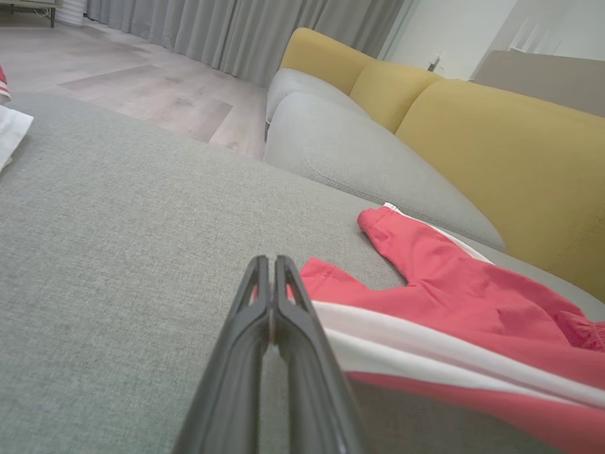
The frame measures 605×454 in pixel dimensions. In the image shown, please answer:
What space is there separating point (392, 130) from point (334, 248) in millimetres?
1606

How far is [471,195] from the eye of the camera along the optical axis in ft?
3.27

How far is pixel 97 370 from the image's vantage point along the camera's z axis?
126 millimetres

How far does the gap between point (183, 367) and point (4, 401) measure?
0.07 m

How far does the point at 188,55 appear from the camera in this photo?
3208 mm

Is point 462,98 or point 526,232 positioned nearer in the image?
point 526,232

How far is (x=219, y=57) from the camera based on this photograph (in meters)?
3.25

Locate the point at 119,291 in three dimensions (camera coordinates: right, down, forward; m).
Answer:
(-0.101, 0.036, 0.159)

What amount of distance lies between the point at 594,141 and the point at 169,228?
0.93m

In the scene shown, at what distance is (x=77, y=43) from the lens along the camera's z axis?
6.470ft

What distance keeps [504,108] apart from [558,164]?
335mm

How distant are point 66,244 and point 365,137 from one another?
2.998 ft

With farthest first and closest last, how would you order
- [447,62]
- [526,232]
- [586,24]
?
[447,62] → [586,24] → [526,232]

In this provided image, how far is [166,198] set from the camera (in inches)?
9.56

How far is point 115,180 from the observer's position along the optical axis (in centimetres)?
23.6

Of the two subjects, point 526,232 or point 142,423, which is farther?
point 526,232

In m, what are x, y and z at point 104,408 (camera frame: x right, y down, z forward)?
(-0.083, 0.077, 0.117)

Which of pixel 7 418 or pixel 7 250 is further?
pixel 7 250

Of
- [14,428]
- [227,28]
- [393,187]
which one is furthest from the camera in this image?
[227,28]

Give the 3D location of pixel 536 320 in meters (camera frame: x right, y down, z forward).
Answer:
(0.205, 0.082, 0.282)

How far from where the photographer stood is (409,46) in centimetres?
270.1

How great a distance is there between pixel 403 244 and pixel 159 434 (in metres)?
0.27

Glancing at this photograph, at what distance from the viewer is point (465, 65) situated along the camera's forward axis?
6.069ft
